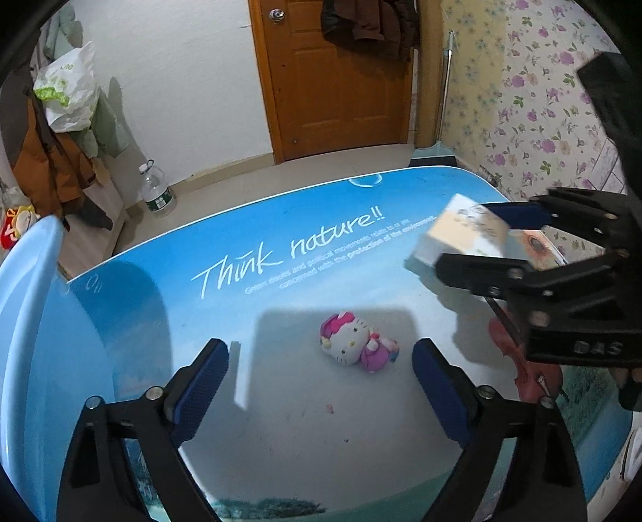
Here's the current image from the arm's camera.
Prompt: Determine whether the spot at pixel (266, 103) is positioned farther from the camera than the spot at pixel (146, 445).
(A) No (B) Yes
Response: B

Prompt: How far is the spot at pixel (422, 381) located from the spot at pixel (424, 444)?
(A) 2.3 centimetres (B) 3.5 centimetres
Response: B

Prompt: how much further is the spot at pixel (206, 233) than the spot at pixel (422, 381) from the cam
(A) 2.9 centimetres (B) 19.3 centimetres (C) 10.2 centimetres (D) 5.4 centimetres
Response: C

